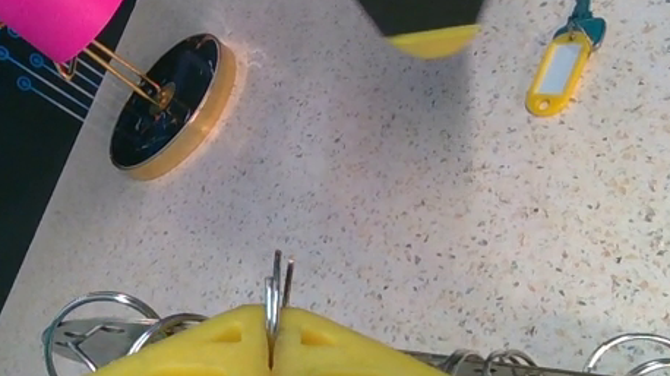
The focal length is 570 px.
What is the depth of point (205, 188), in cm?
44.7
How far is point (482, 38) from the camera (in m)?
0.333
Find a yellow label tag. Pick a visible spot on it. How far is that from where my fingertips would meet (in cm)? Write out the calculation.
Where the fingertips would meet: pixel (272, 341), depth ~ 9.3 cm
Yellow label tag: pixel (552, 89), depth ~ 27.9 cm
Ahead = object depth - fingertip depth = 27.9 - 9.3 = 18.6 cm
Right of the fingertips ~ 14.0 cm
Down from the fingertips ~ -5.5 cm
Straight-line distance = sqrt(ahead**2 + right**2 + down**2) = sqrt(18.6**2 + 14.0**2 + (-5.5)**2) = 23.9 cm
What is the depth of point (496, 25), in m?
0.331
